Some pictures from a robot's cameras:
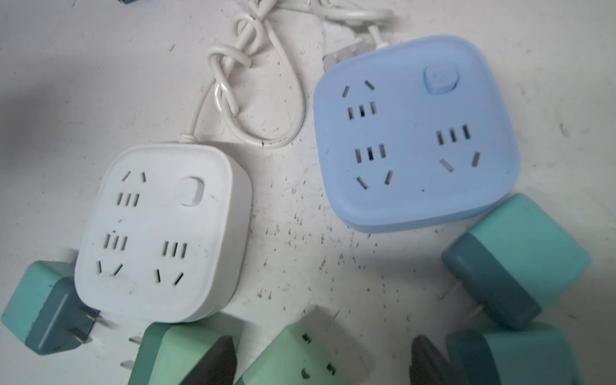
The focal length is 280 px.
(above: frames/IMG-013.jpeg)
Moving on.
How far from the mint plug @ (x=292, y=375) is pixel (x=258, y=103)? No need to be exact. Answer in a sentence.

It comes to 166 millimeters.

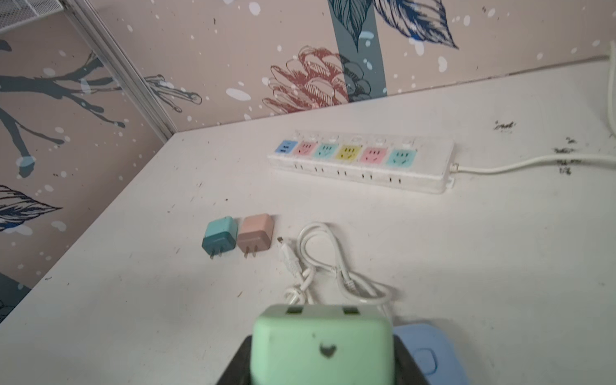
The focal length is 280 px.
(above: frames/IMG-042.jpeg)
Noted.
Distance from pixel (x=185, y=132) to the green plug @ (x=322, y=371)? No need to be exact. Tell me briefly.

Estimated: 811 millimeters.

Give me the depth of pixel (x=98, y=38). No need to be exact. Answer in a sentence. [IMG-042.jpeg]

Its depth is about 674 millimeters.

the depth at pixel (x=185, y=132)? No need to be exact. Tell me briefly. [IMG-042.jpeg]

Close to 783 millimeters.

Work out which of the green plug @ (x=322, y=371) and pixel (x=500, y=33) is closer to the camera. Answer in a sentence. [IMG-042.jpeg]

It's the green plug @ (x=322, y=371).

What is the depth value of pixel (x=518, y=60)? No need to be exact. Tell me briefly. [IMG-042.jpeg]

About 493 millimeters from the camera.

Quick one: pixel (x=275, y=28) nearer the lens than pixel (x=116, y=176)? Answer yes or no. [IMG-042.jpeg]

yes

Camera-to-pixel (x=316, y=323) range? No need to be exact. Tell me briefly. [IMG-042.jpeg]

Looks like 77 millimeters.

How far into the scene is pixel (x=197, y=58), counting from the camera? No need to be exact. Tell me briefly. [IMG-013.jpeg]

240 millimeters or so.

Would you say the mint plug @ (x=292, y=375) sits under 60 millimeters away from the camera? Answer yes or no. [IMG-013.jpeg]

no

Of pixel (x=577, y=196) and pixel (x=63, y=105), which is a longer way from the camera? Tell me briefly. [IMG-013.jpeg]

Pixel (x=63, y=105), by depth.

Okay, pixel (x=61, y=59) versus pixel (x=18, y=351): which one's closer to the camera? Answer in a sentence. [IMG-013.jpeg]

Pixel (x=18, y=351) is closer.

